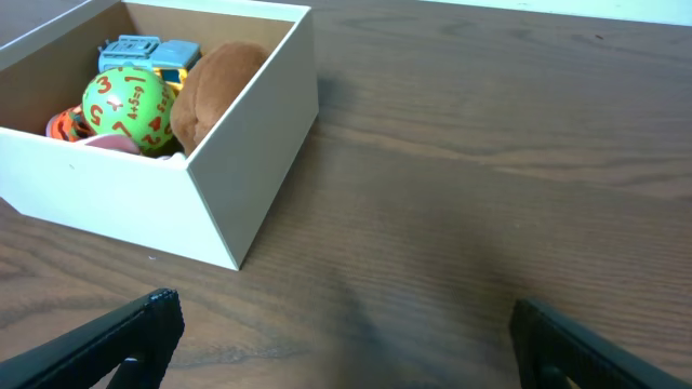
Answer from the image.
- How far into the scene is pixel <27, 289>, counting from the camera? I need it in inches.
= 9.2
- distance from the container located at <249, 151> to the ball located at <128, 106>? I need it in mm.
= 110
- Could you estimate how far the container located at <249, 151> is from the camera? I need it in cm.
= 22.3
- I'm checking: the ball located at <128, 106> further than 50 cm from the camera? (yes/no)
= No
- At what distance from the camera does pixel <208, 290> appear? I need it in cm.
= 23.3
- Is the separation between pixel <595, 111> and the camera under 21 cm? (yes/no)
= No
